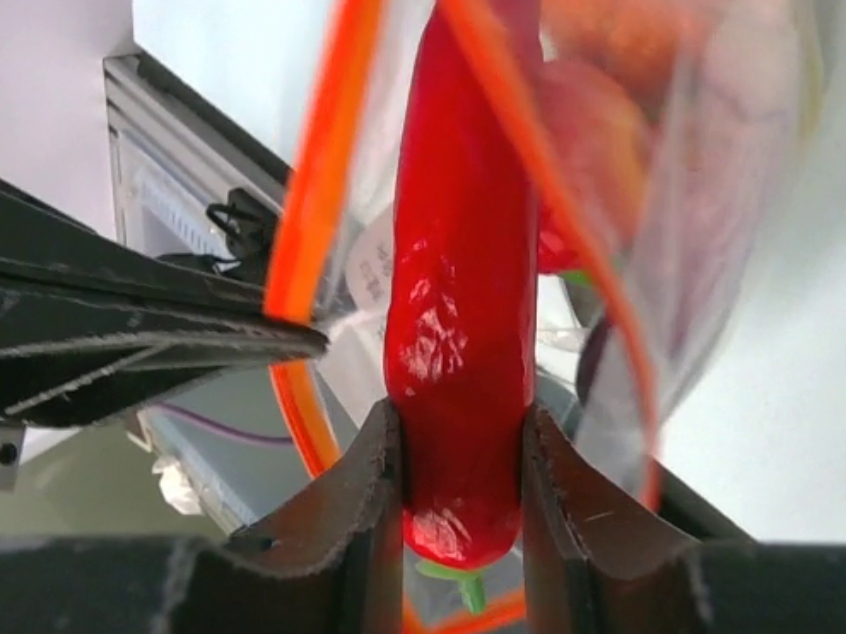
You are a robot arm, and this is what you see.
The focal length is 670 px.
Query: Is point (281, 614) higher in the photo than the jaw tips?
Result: no
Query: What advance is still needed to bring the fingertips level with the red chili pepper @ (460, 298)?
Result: 0.6 cm
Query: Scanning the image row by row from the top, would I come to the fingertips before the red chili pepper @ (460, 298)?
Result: no
